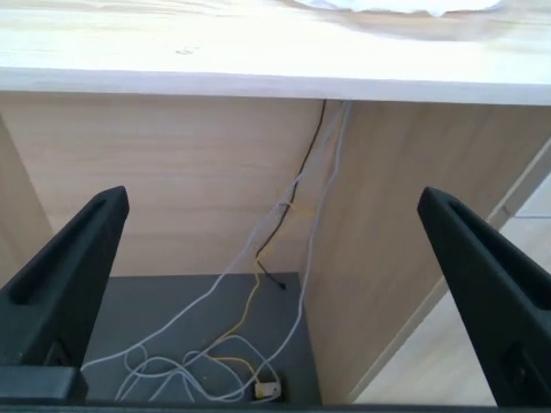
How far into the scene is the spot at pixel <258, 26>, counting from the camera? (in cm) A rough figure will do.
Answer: 29 centimetres.
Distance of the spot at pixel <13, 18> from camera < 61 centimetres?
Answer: Yes.
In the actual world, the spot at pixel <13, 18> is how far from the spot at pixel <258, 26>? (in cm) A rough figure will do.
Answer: 19 centimetres.
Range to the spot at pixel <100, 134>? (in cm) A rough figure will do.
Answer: 81 centimetres.
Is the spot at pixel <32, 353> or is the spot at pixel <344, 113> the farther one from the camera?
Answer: The spot at pixel <344, 113>.
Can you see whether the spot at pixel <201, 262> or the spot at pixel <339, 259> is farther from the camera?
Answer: The spot at pixel <201, 262>.
